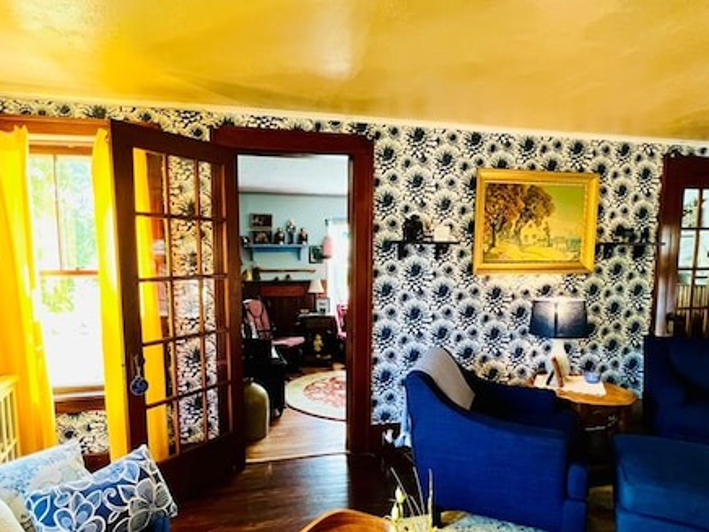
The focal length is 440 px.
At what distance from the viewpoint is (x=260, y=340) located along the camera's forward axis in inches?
165

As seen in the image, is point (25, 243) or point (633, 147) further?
point (633, 147)

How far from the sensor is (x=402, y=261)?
11.3ft

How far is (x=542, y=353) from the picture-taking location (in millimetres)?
3784

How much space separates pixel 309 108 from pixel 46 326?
2281 mm

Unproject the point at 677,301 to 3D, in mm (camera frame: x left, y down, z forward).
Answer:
(-2782, 338, 4113)

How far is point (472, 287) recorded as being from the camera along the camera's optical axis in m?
3.62

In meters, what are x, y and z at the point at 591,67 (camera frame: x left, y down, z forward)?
(-1.20, -1.00, 2.49)

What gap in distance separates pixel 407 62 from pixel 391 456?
264 cm

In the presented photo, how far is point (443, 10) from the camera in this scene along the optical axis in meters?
1.86

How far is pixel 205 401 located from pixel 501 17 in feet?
8.53

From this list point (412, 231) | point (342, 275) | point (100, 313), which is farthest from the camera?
point (342, 275)

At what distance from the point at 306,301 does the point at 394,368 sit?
3427mm

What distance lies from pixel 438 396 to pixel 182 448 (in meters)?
1.69

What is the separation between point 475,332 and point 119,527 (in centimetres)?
286

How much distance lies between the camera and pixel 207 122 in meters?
2.98

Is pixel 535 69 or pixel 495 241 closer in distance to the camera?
pixel 535 69

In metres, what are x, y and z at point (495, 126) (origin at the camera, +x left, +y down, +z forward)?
(-1.05, -1.04, 3.58)

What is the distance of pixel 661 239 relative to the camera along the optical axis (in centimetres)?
401

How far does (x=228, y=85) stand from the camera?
8.49ft

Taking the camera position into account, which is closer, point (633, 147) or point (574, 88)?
point (574, 88)

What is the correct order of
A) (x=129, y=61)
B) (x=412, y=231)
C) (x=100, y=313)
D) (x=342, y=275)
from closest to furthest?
1. (x=129, y=61)
2. (x=100, y=313)
3. (x=412, y=231)
4. (x=342, y=275)

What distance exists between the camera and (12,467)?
1.48m
